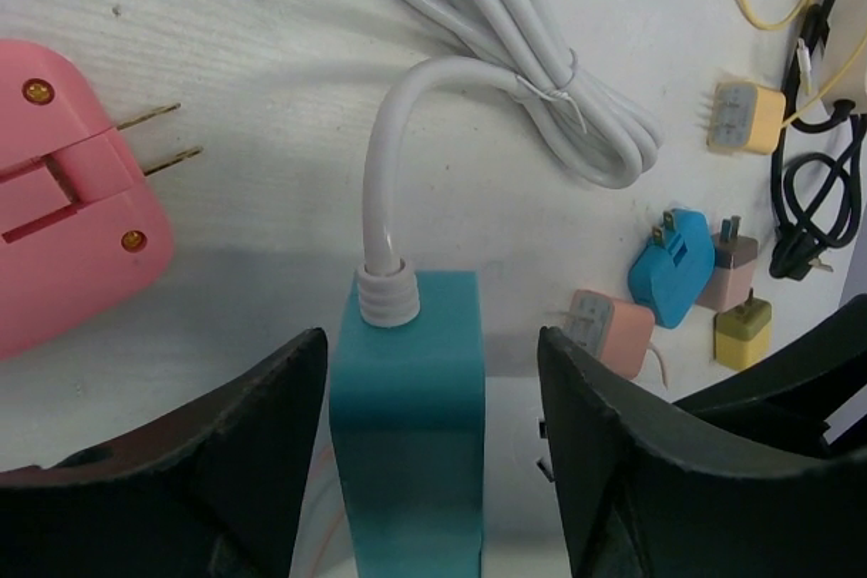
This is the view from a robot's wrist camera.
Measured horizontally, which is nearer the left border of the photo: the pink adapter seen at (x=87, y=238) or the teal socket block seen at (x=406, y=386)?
the pink adapter
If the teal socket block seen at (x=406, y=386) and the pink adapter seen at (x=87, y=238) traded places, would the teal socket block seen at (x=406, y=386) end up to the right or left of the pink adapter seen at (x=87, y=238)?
left
